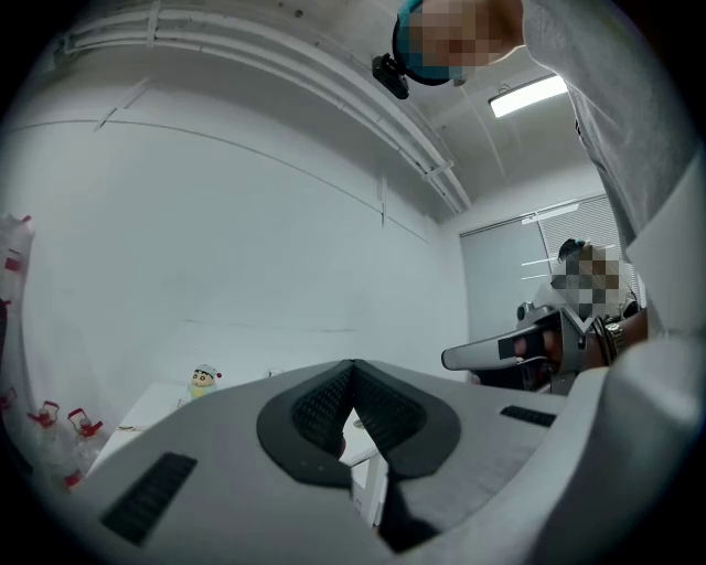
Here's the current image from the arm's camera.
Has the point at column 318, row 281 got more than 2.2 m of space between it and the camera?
no
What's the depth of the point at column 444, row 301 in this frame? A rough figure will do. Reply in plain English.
The point at column 444, row 301 sits about 1.8 m away.
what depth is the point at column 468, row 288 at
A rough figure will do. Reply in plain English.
Around 1.7 m.
